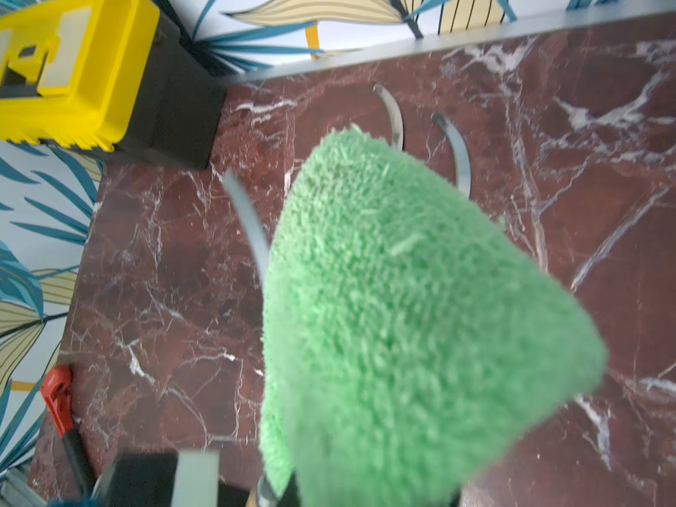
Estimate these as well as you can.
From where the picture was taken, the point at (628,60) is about 10.5 in away.
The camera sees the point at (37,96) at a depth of 14.5 in.
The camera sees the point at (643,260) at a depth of 9.5 in.
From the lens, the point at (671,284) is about 9.2 in away.
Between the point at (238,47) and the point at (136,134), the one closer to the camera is the point at (136,134).
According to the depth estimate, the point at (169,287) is 18.9 in from the camera.
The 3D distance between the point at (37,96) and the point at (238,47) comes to 10.4 in.
